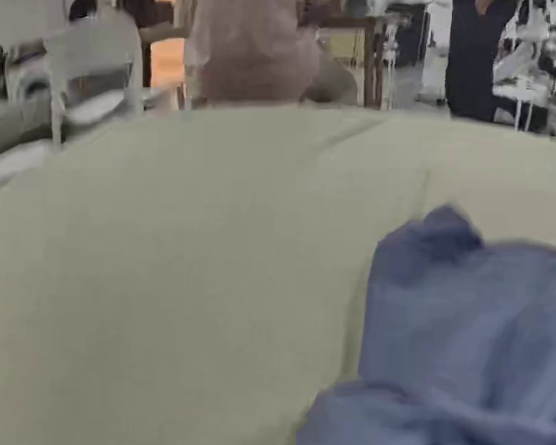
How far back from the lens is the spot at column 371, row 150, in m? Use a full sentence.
Measured from the camera, the spot at column 371, row 150 is 0.620 m away.
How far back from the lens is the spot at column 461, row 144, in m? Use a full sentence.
Measured from the camera, the spot at column 461, row 144 is 0.670 m away.
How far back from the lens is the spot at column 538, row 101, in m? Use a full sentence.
Measured from the camera, the spot at column 538, row 101 is 3.033 m away.
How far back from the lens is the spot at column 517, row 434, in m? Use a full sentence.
Measured from the camera, the spot at column 517, row 434 is 0.135 m away.
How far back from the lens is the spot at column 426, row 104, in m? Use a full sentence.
Measured from the camera, the spot at column 426, row 104 is 4.149 m away.
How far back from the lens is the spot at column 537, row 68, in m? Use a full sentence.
Measured from the camera, the spot at column 537, row 68 is 3.414 m away.
